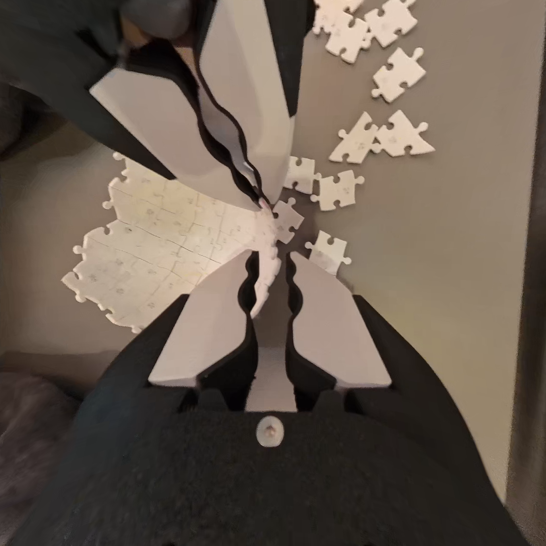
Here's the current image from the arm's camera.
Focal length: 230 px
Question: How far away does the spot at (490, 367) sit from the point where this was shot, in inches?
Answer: 6.2in

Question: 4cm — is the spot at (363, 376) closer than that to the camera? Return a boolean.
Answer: False

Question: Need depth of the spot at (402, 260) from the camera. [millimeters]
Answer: 173mm

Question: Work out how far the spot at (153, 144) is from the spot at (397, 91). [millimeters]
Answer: 181mm

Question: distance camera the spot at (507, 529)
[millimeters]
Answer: 41mm

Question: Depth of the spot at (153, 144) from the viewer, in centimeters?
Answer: 9.5cm

